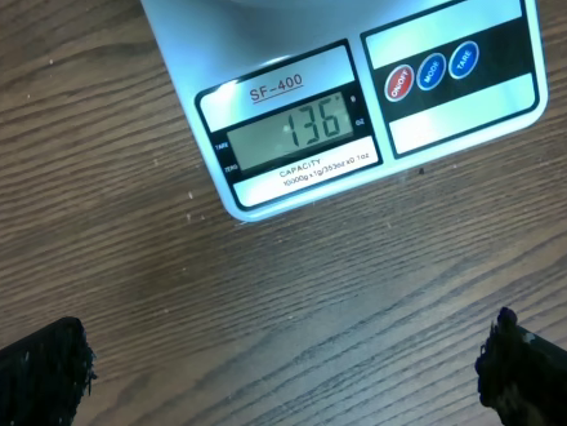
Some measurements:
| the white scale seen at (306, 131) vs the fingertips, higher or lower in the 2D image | higher |
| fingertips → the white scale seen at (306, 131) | 0.106 m |
